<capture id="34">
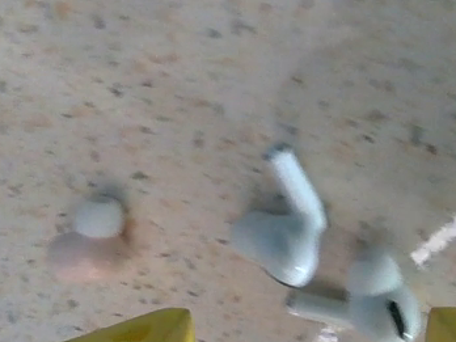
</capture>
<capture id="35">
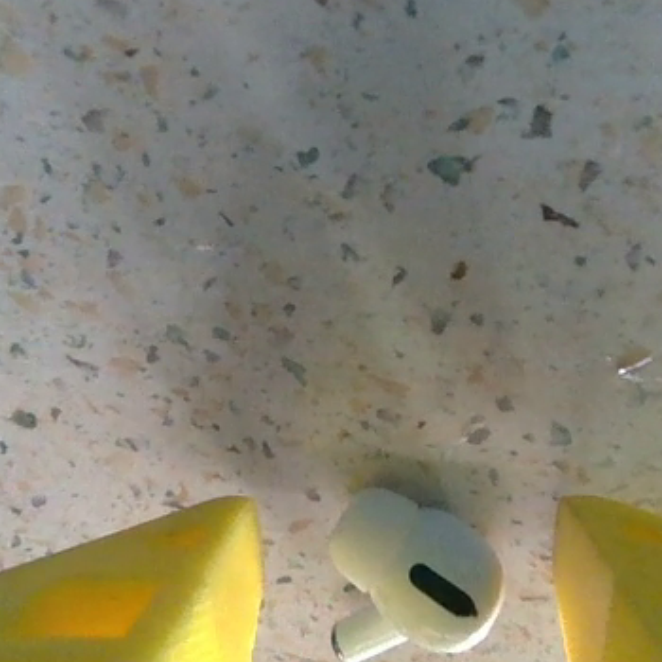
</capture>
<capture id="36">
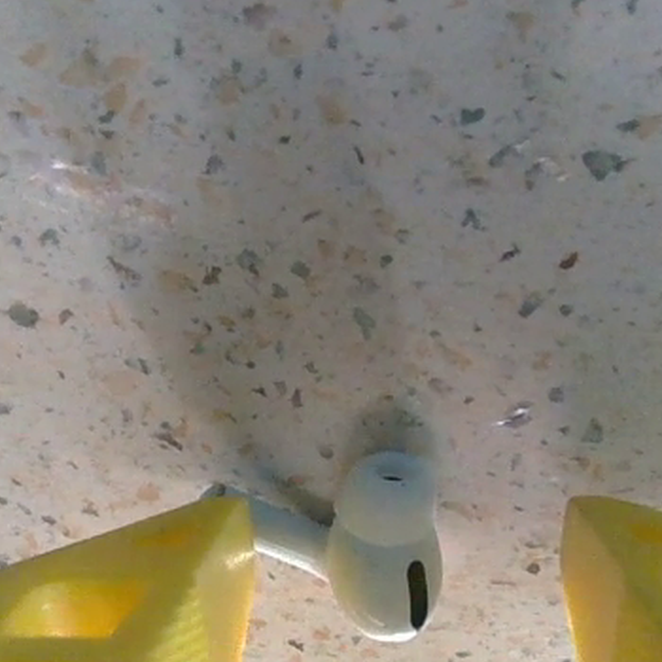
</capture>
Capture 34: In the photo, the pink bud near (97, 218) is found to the left of the gripper.
